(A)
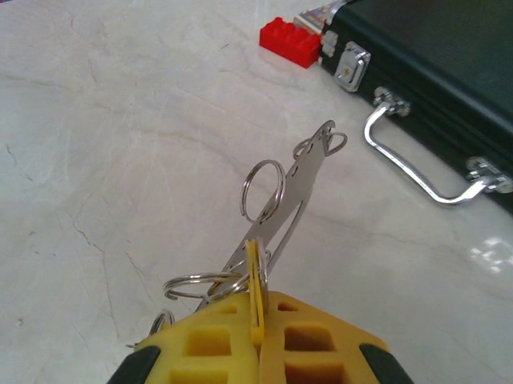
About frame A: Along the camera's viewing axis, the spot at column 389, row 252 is 0.23 metres out.
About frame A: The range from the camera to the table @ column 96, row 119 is 0.28 metres.
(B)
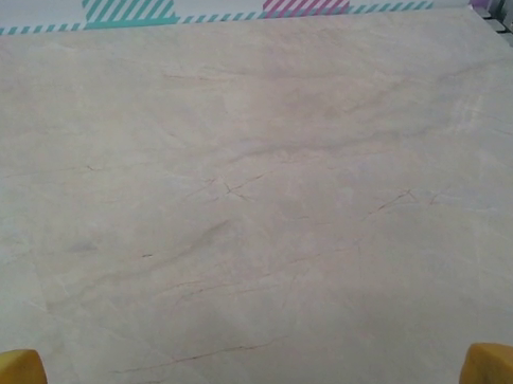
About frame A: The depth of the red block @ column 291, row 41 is 0.33 metres.
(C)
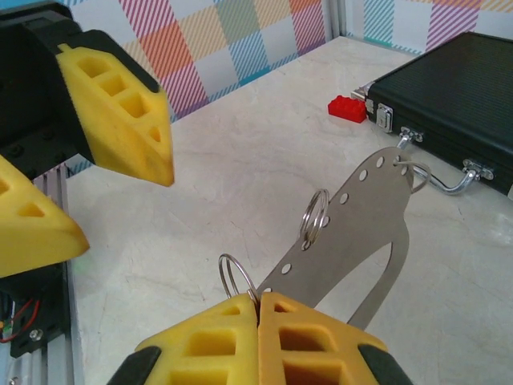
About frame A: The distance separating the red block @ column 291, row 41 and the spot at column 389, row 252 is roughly 0.23 metres.
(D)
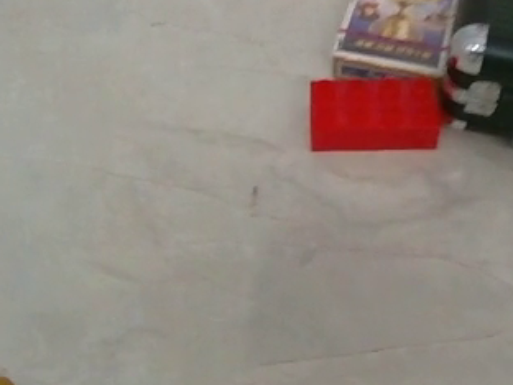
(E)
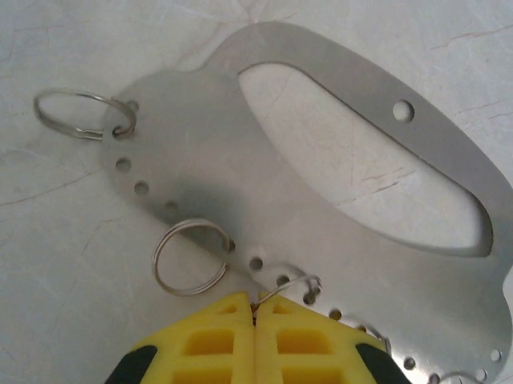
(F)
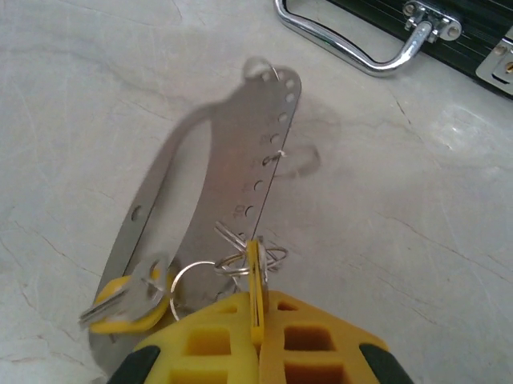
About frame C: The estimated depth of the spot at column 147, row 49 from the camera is 0.63 metres.
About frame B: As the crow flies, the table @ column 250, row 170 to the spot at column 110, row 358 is 0.13 metres.
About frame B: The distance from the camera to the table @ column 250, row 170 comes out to 0.25 metres.
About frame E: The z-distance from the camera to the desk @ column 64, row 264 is 0.09 metres.
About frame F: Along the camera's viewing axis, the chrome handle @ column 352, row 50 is 0.20 metres out.
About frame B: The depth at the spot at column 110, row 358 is 0.17 metres.
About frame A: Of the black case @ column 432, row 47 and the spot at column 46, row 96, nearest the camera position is the black case @ column 432, row 47.
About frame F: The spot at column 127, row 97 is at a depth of 0.19 metres.
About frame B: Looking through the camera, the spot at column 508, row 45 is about 0.35 metres away.
